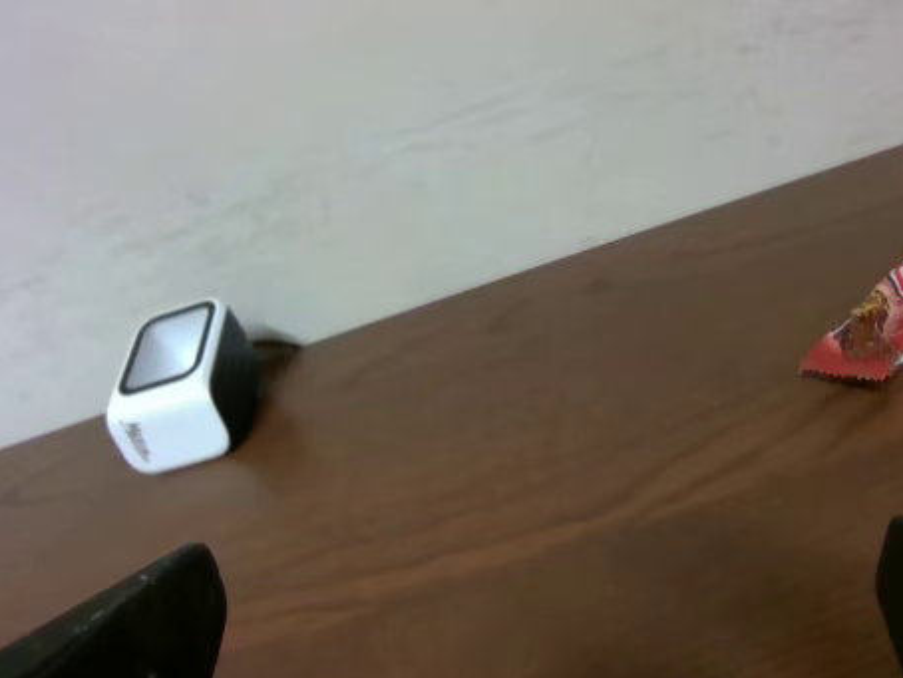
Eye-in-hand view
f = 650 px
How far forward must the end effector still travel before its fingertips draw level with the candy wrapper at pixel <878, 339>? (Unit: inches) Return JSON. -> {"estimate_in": 9.9}
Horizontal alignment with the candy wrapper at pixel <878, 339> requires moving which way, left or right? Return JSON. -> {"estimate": "right"}
